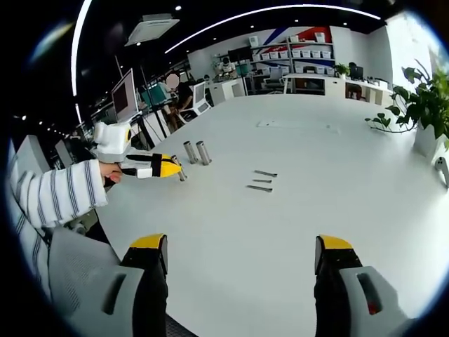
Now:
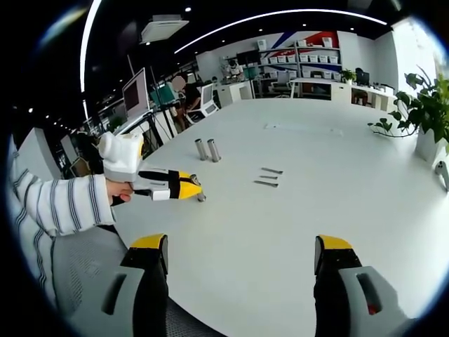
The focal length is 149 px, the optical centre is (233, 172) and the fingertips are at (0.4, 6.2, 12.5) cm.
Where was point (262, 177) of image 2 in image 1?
[255, 180]
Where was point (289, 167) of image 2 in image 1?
[284, 167]
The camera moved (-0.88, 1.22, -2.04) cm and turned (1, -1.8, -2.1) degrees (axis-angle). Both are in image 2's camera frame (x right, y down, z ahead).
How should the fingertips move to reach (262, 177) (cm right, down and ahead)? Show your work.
Same point in image 1: (255, 180)
Lens distortion: small
With the camera's turn undone = (255, 180) rotated by (-1, 1.8, 2.1) degrees = (259, 184)
Shift in y = 184 - 177 = 7 px, too small to triangulate
Depth by eye ≈ 32.5 cm
Right of the camera = (x - centre x) × depth / focal length = (262 - 233) × 32.5 / 149 = 6.3 cm
Down from the camera = (y - centre y) × depth / focal length = (177 - 172) × 32.5 / 149 = 1.1 cm
From the fingertips = (right, down, depth) - fingertips = (6.3, 1.1, 32.5) - (0.4, 6.2, 12.5) = (5.9, -5.1, 20.0) cm
Would the fingertips close on that exact spot? no
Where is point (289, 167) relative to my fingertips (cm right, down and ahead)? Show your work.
Same point in image 1: (284, 167)
Lens distortion: small
With the camera's turn undone = (284, 167) rotated by (-1, 1.8, 2.1) degrees = (289, 172)
Shift in y = 172 - 167 = 5 px, too small to triangulate
Depth by eye ≈ 33.0 cm
Right of the camera ≈ 13.0 cm
Down from the camera ≈ -1.1 cm
From the fingertips = (right, down, depth) - fingertips = (13.0, -1.1, 33.0) - (0.4, 6.2, 12.5) = (12.6, -7.3, 20.5) cm
Would the fingertips close on that exact spot? no
